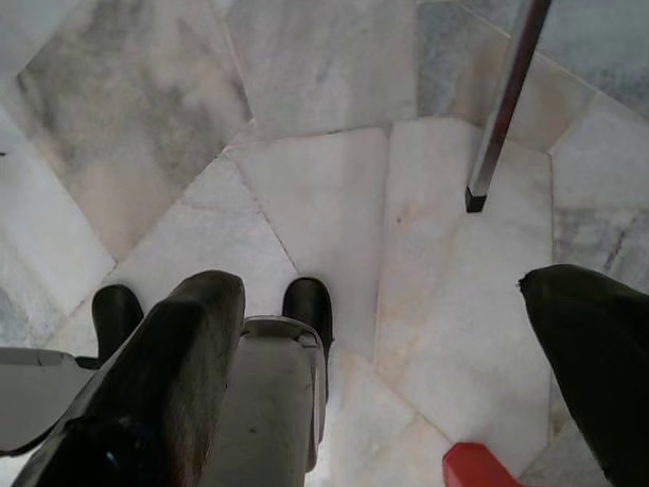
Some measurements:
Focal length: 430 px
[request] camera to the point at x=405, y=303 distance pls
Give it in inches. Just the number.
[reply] 24.9
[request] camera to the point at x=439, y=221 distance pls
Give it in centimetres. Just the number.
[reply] 63.1
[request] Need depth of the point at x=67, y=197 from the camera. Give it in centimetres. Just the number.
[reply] 65.0
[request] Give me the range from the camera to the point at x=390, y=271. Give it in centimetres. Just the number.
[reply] 63.3
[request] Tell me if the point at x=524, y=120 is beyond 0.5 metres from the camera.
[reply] Yep.
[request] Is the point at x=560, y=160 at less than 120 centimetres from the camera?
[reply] Yep.
